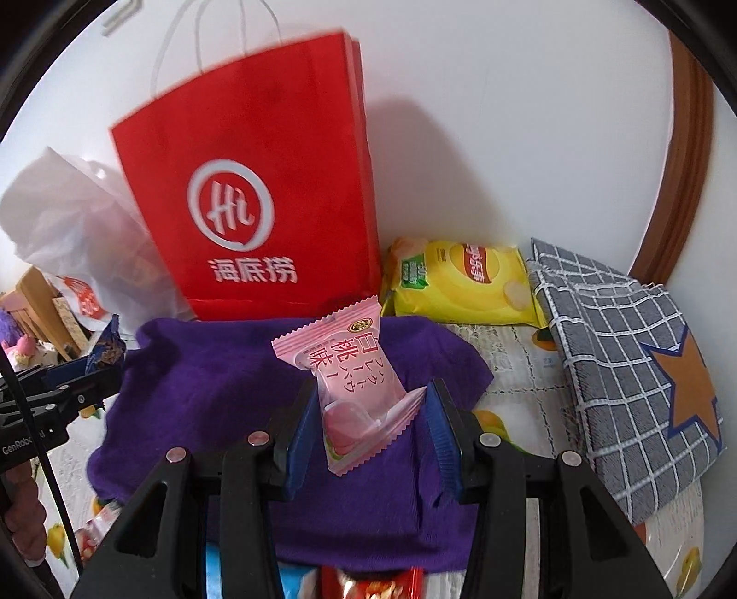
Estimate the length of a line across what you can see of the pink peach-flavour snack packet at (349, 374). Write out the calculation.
Physical size ~ 6.5 cm
Edges: (323, 317), (384, 449)
Size in pixels = sqrt((384 - 323)**2 + (449 - 317)**2) = 145 px
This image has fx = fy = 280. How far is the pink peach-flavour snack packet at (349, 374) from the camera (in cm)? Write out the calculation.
Distance = focal length * physical size / size in pixels = 280 * 6.5 / 145 = 12.6 cm
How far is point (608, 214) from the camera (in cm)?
29.7
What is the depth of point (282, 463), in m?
0.07
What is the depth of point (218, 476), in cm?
6.0
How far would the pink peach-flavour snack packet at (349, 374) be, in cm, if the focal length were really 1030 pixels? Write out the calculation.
Distance = focal length * physical size / size in pixels = 1030 * 6.5 / 145 = 46.2 cm
